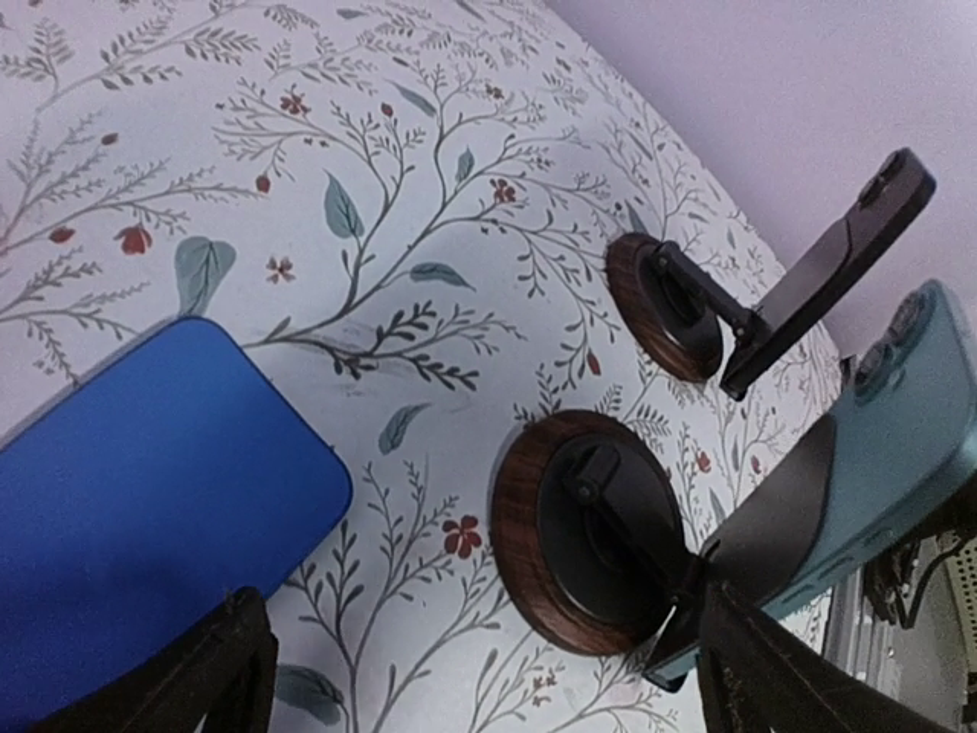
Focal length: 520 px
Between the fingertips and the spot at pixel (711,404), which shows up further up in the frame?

The spot at pixel (711,404).

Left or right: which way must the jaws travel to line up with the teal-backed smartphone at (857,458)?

Right.

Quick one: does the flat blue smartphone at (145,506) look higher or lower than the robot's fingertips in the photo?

Higher.

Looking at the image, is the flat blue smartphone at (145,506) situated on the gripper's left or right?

Left.

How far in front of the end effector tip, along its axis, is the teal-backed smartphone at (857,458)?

18 mm.

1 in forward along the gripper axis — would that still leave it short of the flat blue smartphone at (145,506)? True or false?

False.

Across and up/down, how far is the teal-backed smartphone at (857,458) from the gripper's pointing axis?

Right 88 mm, up 23 mm.

